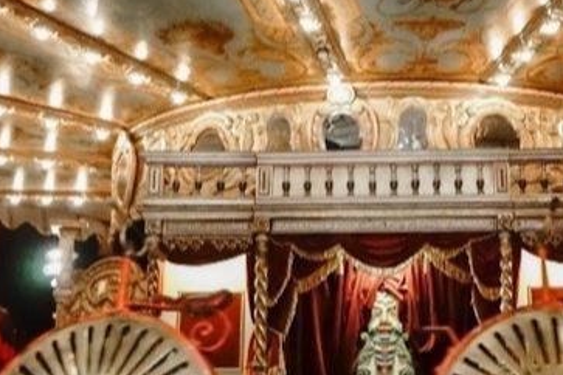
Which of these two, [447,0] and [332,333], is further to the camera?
[332,333]

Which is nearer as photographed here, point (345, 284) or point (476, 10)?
point (476, 10)

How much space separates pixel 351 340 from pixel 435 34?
3.75m

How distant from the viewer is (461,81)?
11.0 metres

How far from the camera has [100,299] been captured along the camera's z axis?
9380mm

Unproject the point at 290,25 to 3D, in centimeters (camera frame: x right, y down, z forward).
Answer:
(10, -161, 980)

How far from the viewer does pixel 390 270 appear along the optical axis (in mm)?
11010

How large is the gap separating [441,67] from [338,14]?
5.49 ft

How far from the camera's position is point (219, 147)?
11.5 m

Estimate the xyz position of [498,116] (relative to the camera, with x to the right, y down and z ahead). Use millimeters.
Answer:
(2470, -803, 11023)

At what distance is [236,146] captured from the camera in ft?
37.2

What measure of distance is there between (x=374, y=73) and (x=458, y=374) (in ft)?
22.8

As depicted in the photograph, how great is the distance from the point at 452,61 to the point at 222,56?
2.47 m

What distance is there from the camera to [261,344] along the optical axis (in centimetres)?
993

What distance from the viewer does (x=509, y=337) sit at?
442 centimetres

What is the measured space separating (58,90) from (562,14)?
5662 mm

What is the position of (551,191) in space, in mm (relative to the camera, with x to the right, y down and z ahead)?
(2797, 41, 10003)

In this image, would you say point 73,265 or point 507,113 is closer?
point 507,113

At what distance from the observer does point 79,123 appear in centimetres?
1217

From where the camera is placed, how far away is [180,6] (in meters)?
9.57

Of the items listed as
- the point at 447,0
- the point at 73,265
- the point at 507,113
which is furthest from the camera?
the point at 73,265

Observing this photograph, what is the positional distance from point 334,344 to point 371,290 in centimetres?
76

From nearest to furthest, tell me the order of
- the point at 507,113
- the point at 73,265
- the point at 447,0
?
the point at 447,0
the point at 507,113
the point at 73,265
